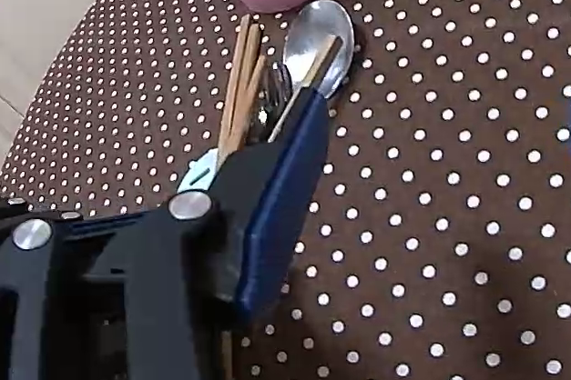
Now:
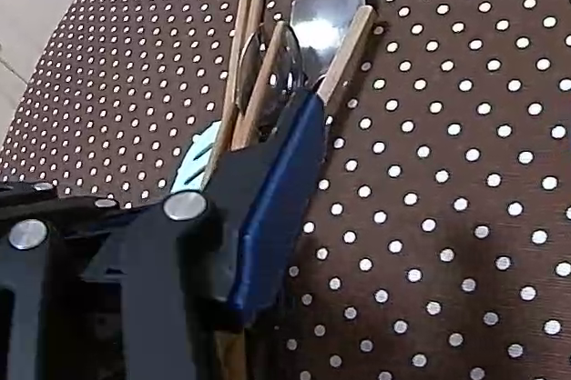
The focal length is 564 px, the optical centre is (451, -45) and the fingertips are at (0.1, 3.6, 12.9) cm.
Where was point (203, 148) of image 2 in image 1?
[200, 173]
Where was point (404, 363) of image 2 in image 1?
[388, 372]
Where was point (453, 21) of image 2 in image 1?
[436, 54]
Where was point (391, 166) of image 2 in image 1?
[377, 190]
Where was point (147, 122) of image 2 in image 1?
[145, 149]
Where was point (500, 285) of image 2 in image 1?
[479, 298]
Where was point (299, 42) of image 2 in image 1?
[291, 75]
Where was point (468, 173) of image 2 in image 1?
[449, 195]
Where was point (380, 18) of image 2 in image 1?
[368, 52]
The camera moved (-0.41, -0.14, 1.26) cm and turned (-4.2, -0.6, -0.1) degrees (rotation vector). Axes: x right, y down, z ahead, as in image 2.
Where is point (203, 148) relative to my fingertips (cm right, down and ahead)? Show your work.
Same point in image 1: (200, 173)
Lens distortion: too large to triangulate
Estimated depth ≈ 20.3 cm
Right of the camera ≈ -10.1 cm
Down from the camera ≈ 7.9 cm
From the fingertips = (right, down, depth) − fingertips = (-10.1, 7.9, 20.3) − (0.1, 3.6, 12.9) = (-10.2, 4.3, 7.4) cm
Would the fingertips close on that exact spot? no
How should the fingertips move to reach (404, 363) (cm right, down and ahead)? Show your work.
Same point in image 1: (388, 372)
Lens distortion: too large to triangulate
Estimated depth ≈ 12.4 cm
Right of the camera ≈ -1.3 cm
Down from the camera ≈ 11.2 cm
From the fingertips = (right, down, depth) − fingertips = (-1.3, 11.2, 12.4) − (0.1, 3.6, 12.9) = (-1.4, 7.6, -0.5) cm
Would the fingertips close on that exact spot? no
